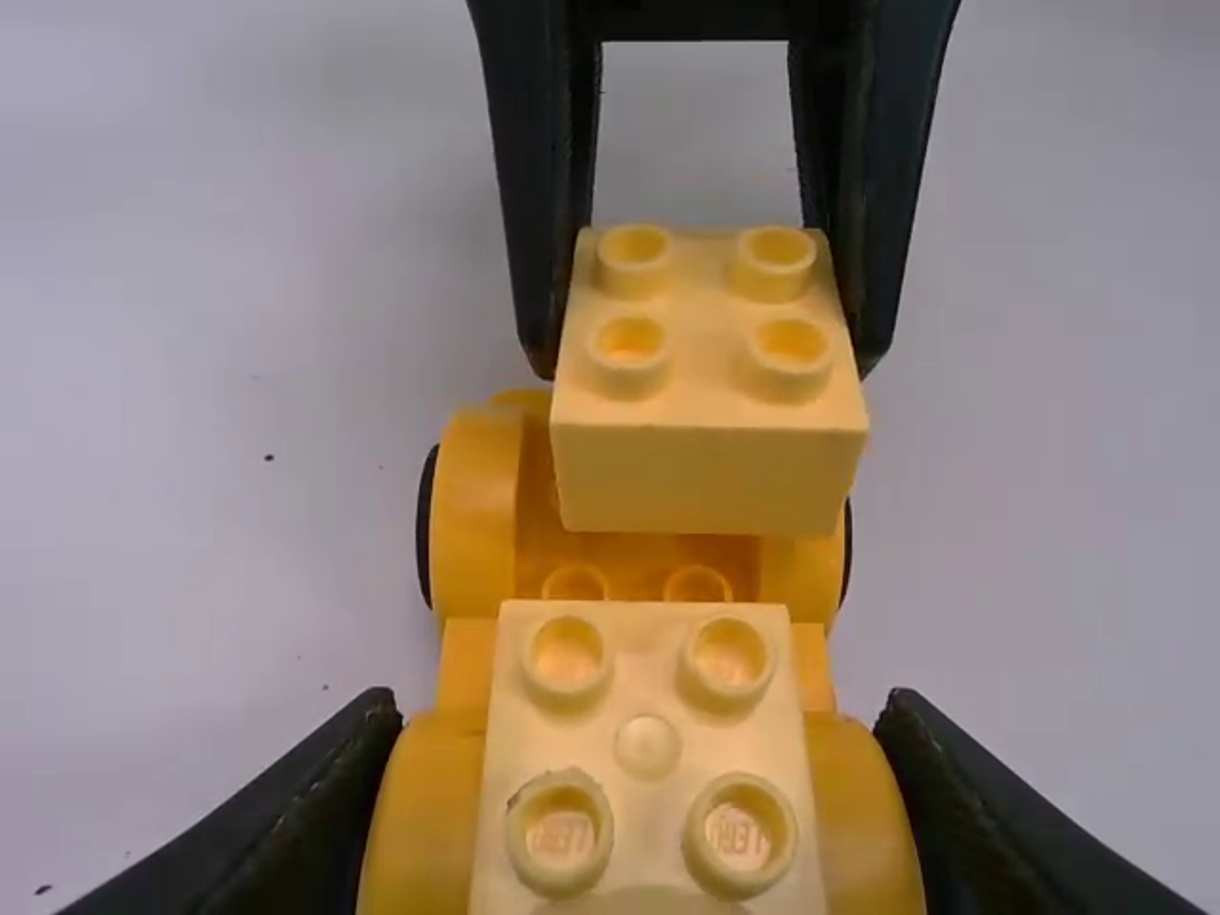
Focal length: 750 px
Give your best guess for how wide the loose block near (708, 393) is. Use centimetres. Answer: 3.3
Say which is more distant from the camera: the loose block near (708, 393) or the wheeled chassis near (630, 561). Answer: wheeled chassis
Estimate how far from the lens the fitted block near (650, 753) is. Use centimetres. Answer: 7.2
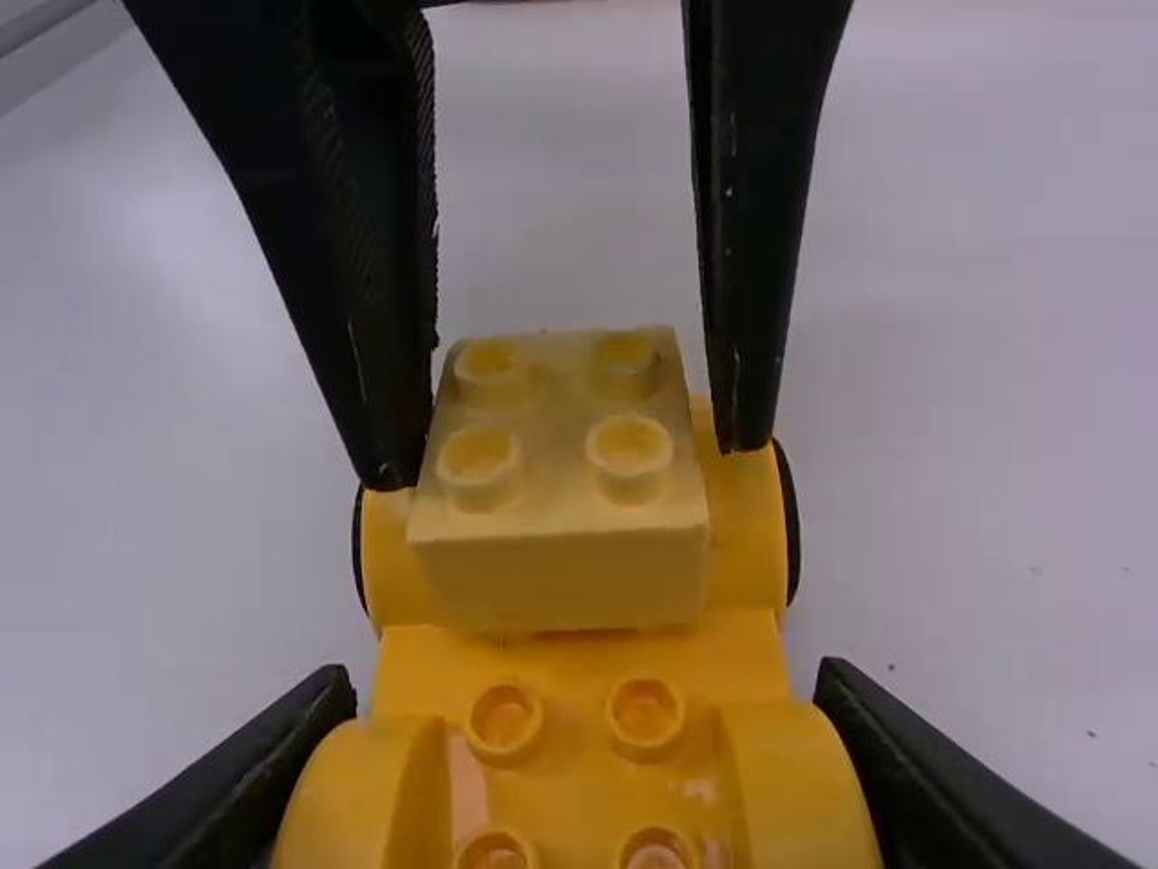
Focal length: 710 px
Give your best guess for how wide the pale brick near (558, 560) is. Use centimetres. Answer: 3.2
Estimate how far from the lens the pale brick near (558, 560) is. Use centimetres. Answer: 7.9
